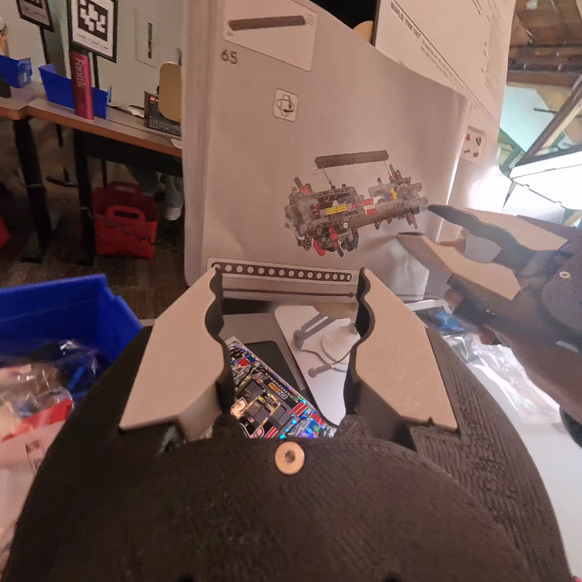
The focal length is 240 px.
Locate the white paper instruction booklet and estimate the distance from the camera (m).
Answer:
[315, 132], 0.172 m

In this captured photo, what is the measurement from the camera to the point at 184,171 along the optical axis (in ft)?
0.53

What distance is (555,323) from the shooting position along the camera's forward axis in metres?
0.16

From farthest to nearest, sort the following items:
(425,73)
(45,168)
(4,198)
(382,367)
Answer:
1. (45,168)
2. (4,198)
3. (425,73)
4. (382,367)

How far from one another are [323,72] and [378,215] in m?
0.11

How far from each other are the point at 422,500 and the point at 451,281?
7.53 inches

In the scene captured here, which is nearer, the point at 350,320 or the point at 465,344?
the point at 350,320

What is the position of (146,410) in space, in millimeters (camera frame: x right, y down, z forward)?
(-37, 31, 62)

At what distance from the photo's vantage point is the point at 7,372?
0.568 ft

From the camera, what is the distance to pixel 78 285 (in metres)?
0.22

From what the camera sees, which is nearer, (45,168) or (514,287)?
(514,287)

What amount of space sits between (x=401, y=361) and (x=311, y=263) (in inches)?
5.05

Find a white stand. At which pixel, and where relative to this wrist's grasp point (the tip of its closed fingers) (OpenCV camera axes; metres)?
[318,343], offset (0.045, 0.102, 0.254)

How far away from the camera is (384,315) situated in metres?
0.10

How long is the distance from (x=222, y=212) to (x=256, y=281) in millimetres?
55

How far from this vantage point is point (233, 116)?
0.16 metres

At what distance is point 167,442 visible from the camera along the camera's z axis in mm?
57

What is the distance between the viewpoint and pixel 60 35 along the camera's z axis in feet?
4.90

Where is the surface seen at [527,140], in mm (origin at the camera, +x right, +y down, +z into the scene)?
(4339, -2766, 4478)
